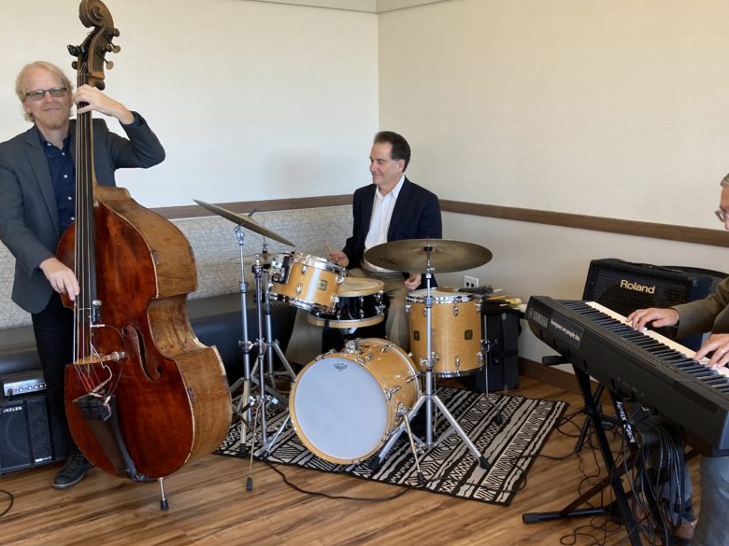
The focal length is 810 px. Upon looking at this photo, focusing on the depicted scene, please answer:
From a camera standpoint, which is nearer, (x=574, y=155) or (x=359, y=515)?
(x=359, y=515)

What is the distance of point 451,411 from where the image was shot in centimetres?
405

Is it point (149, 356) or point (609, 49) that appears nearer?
point (149, 356)

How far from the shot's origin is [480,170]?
15.3ft

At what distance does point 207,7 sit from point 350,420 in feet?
8.63

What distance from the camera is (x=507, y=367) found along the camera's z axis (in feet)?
14.2

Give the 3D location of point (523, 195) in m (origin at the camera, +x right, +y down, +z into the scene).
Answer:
(0.87, -0.42, 4.40)

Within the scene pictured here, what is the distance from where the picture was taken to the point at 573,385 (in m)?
4.29

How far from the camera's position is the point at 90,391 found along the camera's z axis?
110 inches

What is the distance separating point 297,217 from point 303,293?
166cm

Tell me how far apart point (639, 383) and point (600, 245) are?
206cm

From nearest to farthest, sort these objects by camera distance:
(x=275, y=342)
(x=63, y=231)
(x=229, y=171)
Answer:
1. (x=63, y=231)
2. (x=275, y=342)
3. (x=229, y=171)

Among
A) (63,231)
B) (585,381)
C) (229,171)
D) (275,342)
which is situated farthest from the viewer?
(229,171)

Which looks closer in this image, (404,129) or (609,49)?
(609,49)

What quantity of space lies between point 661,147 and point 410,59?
6.30 feet

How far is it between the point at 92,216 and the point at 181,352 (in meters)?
0.54

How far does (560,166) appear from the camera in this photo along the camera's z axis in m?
4.16

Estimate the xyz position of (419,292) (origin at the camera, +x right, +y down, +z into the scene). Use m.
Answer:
(0.24, 0.09, 3.56)

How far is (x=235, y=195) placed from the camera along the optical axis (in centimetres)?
486

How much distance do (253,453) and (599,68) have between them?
96.3 inches

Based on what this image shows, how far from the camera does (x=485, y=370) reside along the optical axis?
4.24 meters

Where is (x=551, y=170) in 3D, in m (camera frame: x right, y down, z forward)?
(0.98, -0.54, 4.21)

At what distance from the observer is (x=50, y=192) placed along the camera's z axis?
122 inches
